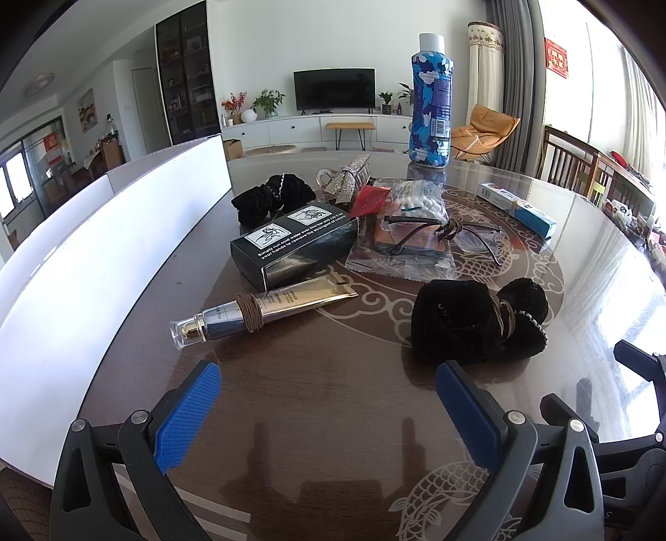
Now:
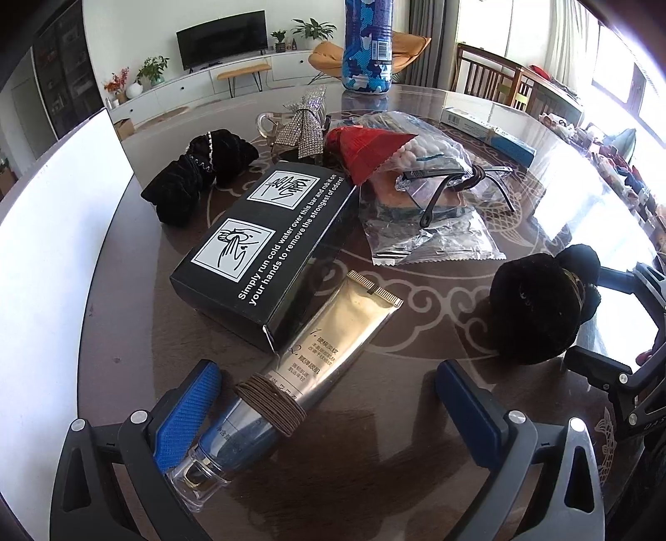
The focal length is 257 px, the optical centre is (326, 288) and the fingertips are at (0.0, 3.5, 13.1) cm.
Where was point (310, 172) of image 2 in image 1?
[329, 210]
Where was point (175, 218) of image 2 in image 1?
[247, 221]
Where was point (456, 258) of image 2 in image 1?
[410, 278]
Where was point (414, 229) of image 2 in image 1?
[386, 255]
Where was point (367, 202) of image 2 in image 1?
[363, 235]
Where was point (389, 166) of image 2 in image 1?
[382, 213]
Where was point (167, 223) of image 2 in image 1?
[242, 223]
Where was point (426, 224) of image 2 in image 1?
[395, 253]
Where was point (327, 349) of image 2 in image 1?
[292, 297]
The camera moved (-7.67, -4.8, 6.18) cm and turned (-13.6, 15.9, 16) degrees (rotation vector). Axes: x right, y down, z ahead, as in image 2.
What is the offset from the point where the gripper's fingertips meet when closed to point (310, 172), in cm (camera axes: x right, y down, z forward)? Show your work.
Match in image 1: (329, 210)
Lens distortion: small
With the camera's turn undone = (329, 210) rotated by (13.6, -15.9, -16) degrees = (217, 145)
Parallax in x = 217 - 310 = -93 px
Pixels from centre = 217 - 326 = -109 px
Depth = (focal length * move right - pixels from centre * move ahead) / parallax = (257 * (-7.67) - (-109) * 6.18) / (-93) = (-1971.19 - (-673.62)) / (-93) = -1297.57 / (-93) = 14.0 cm
Right of the camera ≈ -0.9 cm
Down from the camera ≈ -6.8 cm
Offset = (right, down, depth) - fingertips = (-0.9, -6.8, 14.0) - (0.0, 3.5, 13.1) = (-0.9, -10.3, 0.9) cm
Would the fingertips close on that exact spot? no
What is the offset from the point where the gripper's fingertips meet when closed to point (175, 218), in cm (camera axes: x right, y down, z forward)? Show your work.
Match in image 1: (247, 221)
Lens distortion: too large to triangulate
Depth ≈ 15.9 cm
Right of the camera ≈ -11.0 cm
Down from the camera ≈ -5.1 cm
Offset = (right, down, depth) - fingertips = (-11.0, -5.1, 15.9) - (0.0, 3.5, 13.1) = (-11.0, -8.6, 2.8) cm
Would the fingertips close on that exact spot? no
